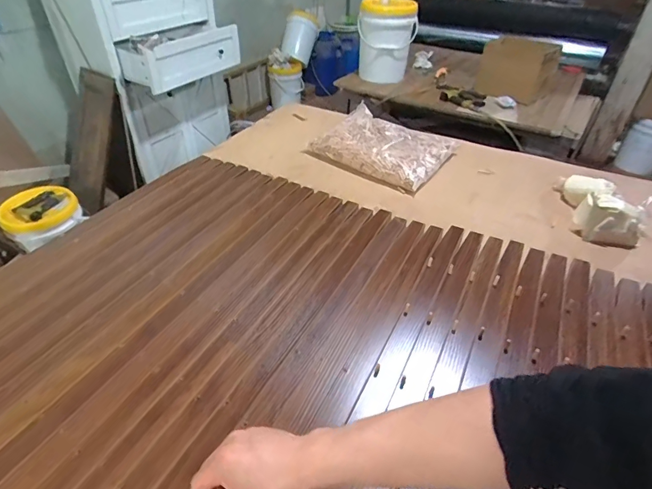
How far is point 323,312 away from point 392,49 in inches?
79.50

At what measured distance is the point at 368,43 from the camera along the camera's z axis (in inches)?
88.14

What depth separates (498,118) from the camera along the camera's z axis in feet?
6.299

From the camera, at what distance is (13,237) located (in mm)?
1663

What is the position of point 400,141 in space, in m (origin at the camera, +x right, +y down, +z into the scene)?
(0.202, -0.278, 1.076)

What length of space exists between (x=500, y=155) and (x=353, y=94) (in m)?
1.387

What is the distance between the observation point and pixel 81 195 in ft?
6.896

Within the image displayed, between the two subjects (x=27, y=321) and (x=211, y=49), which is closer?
(x=27, y=321)

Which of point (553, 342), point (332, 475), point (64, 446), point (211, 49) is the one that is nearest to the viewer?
point (332, 475)

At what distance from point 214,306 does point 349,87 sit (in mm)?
1956

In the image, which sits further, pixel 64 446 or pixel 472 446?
pixel 64 446

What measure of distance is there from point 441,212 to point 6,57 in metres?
2.118

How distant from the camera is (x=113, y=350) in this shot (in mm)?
592

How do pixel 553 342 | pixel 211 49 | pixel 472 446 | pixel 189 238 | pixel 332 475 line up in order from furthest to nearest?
pixel 211 49, pixel 189 238, pixel 553 342, pixel 332 475, pixel 472 446

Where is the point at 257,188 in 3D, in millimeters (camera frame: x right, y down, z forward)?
(-162, -132, 930)

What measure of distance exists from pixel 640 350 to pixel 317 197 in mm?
639

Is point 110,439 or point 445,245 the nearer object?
point 110,439

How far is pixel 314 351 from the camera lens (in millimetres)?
597

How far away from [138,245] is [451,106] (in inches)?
68.42

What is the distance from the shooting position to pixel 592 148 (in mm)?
2199

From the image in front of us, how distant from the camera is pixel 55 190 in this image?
1751 millimetres

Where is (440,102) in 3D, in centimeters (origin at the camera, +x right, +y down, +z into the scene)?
(58.8, -73.0, 203.8)

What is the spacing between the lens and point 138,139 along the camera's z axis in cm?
212.4
